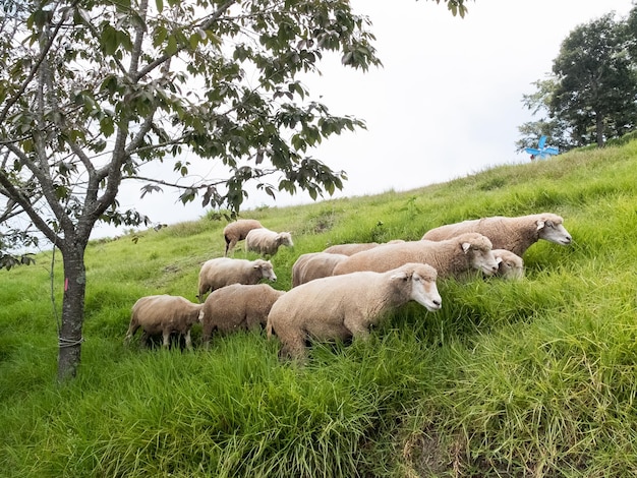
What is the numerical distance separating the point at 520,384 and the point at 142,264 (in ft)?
36.7

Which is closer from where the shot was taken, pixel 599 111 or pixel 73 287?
pixel 73 287

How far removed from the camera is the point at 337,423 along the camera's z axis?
104 inches

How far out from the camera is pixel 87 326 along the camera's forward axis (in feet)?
22.6

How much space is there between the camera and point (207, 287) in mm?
7441

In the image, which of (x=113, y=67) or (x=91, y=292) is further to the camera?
(x=91, y=292)

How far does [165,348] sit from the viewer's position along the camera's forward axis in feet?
16.1

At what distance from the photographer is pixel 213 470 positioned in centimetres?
257

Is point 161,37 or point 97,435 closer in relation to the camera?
point 161,37

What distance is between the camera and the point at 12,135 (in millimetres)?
4375

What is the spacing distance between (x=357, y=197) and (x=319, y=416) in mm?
11863

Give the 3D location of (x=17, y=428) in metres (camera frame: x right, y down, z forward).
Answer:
(-2.52, 1.59, 3.65)

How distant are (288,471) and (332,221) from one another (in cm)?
882

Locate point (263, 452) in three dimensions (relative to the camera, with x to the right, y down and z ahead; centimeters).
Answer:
(-33, 128, 261)

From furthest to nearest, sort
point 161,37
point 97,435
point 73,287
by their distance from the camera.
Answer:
point 73,287 → point 97,435 → point 161,37

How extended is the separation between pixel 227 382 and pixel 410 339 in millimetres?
1388

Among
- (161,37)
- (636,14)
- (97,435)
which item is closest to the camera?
(161,37)

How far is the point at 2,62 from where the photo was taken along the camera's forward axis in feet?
14.7

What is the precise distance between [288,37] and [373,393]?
285 centimetres

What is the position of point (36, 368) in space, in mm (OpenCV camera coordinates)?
(-3298, 1515, 5090)

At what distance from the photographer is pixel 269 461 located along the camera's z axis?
8.35 feet

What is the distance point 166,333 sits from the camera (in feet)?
18.4

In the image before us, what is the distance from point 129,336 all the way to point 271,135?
394 cm
